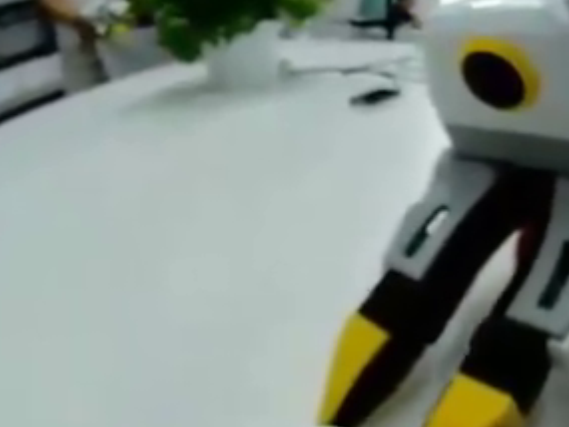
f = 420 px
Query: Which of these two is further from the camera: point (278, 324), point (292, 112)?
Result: point (292, 112)
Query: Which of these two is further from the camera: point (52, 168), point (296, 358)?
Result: point (52, 168)
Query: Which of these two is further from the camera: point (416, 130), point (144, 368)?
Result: point (416, 130)
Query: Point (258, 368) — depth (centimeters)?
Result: 18.0 centimeters
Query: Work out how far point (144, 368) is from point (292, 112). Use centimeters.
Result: 46.0 centimeters
